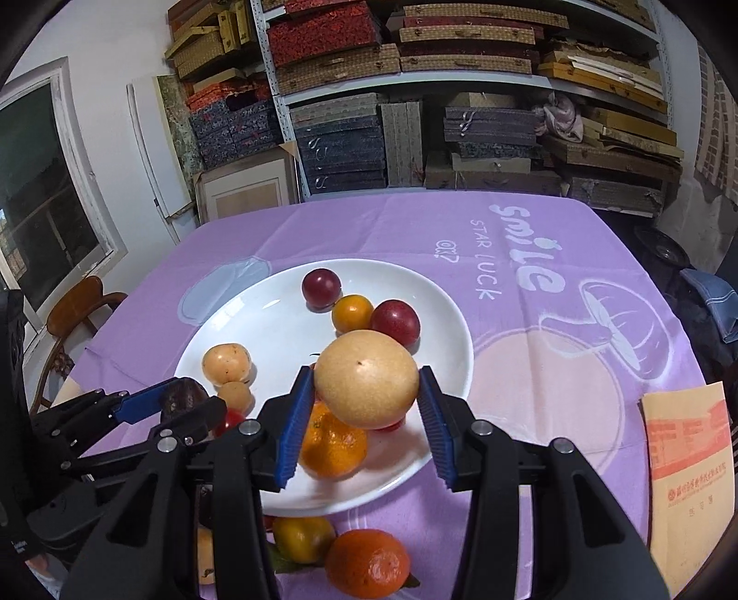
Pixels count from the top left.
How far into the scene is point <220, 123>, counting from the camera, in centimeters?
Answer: 115.0cm.
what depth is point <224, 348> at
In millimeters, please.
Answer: 213mm.
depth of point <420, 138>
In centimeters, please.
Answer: 104.9cm.
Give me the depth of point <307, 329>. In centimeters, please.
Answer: 28.0cm.
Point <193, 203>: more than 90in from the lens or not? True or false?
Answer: False.
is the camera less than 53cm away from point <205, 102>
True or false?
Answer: False.
